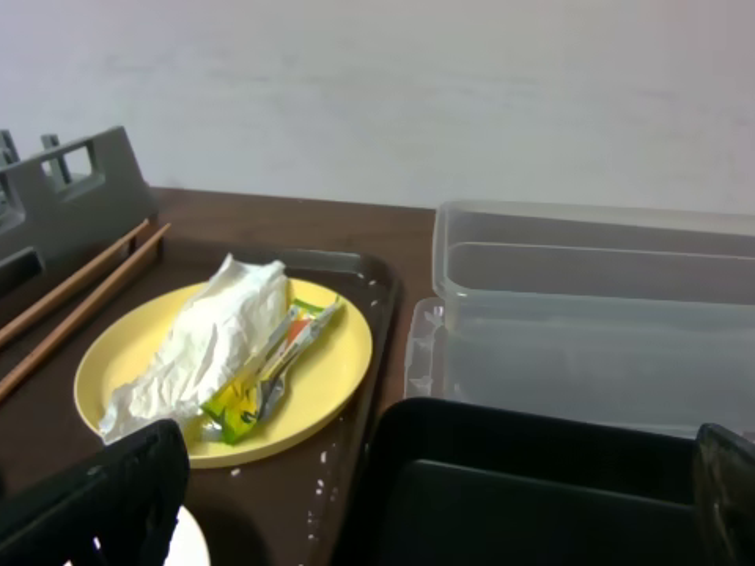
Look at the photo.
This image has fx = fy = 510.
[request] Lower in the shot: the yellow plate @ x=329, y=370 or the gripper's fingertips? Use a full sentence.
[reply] In the shot, the gripper's fingertips appear lower than the yellow plate @ x=329, y=370.
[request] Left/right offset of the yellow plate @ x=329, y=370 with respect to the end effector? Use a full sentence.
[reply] The lateral move that lines the hand up with the yellow plate is 72 mm to the left.
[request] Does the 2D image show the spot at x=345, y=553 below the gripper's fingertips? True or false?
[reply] True.
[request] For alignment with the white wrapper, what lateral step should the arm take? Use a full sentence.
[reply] The left-right offset of the white wrapper with respect to the end effector is 141 mm to the left.
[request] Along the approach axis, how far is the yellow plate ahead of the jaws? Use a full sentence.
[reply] In the pointing direction, the distance still to close between the jaws and the yellow plate is 222 mm.
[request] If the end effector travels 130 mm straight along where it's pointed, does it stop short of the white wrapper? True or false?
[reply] True.
